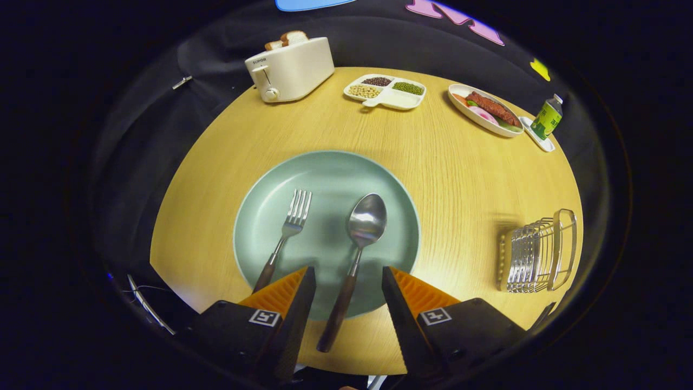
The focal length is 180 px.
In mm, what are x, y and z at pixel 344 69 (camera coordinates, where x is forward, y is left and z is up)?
(410, 20, 484)

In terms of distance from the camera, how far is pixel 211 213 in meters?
0.21

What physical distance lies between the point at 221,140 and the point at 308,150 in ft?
0.79

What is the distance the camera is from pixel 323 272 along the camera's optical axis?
0.17 m

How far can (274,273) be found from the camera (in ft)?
0.55

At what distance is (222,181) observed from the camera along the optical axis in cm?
24.0

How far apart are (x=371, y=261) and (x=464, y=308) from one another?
115mm

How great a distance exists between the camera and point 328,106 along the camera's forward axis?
30.0 cm

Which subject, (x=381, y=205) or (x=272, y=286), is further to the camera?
(x=381, y=205)

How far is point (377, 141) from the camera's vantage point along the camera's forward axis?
246mm

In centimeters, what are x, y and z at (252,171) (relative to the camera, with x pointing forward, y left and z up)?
(24.1, 15.2, 5.5)

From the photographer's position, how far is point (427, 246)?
17.8 cm

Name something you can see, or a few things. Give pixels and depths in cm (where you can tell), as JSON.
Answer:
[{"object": "spoon", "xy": [364, 225], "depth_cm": 17.7}, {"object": "white toaster", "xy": [290, 70]}, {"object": "pale green plate", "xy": [379, 179], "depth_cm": 20.0}, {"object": "small green bottle", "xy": [547, 118]}, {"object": "fork", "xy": [290, 230], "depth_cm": 18.8}, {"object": "wire cutlery holder", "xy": [537, 252]}]

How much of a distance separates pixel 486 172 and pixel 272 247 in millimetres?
319

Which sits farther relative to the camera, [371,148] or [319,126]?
[319,126]

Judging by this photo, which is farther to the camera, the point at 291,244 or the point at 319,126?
the point at 319,126

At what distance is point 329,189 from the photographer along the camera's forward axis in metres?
0.21

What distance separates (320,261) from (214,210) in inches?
7.60
